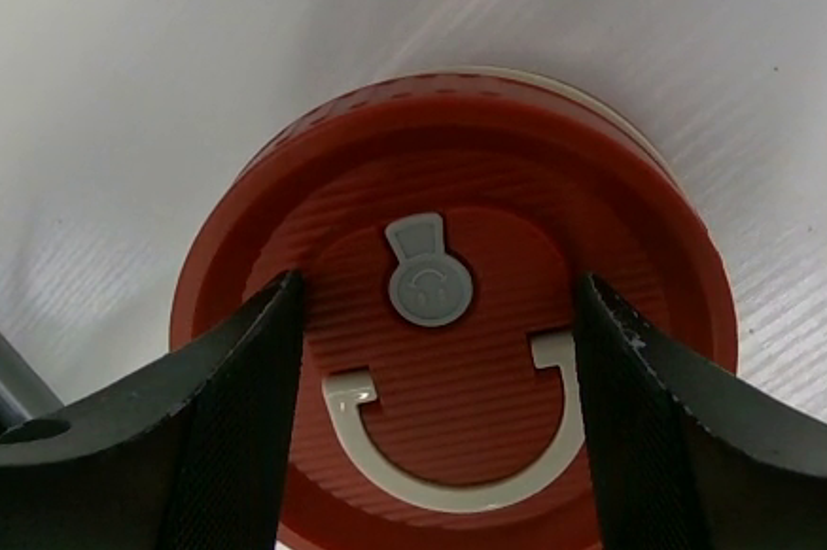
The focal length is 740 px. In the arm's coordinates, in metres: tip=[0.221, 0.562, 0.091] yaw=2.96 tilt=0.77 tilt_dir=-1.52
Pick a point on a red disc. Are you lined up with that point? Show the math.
Red disc: pixel (502, 174)
Going straight down, the gripper lands at: (439, 282)
Error right in the image ≈ 0.013 m
Error up in the image ≈ 0.023 m
Image right, in the arm's axes = (cos(yaw), sin(yaw)) = (cos(2.96), sin(2.96)) = (-0.984, 0.181)
Image up, in the arm's axes = (-sin(yaw), cos(yaw)) = (-0.181, -0.984)
Move = error right * image right + error up * image up = 0.013 * (-0.984, 0.181) + 0.023 * (-0.181, -0.984) = (-0.017, -0.020) m
Goal = tip + move = (0.221, 0.562) + (-0.017, -0.020) = (0.204, 0.542) m
Length of the move = sqrt((-0.017)^2 + (-0.020)^2) = 0.026 m
Lined up (within 0.02 m)? 0.026 >= 0.02, so no
